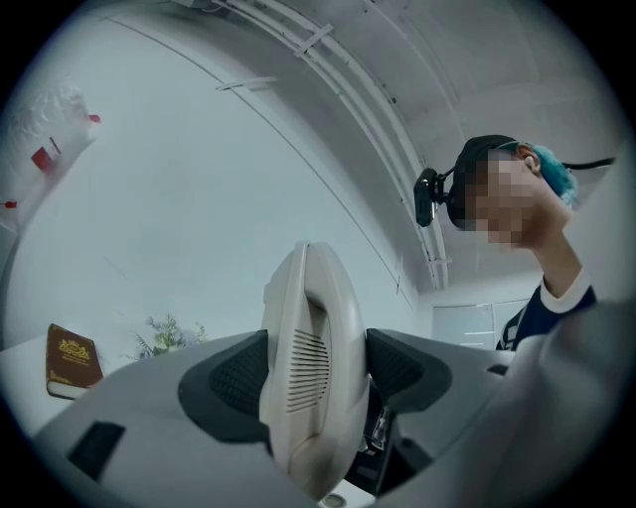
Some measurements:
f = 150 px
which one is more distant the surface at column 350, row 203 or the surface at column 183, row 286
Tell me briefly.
the surface at column 350, row 203
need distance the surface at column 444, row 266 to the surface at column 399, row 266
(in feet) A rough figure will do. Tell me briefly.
That's roughly 3 ft.
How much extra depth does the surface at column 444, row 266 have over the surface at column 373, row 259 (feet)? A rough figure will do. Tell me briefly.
My estimate is 2 ft.
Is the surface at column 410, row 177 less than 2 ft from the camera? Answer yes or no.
no
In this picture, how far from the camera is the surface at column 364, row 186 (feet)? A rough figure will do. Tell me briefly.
Its depth is about 5 ft.
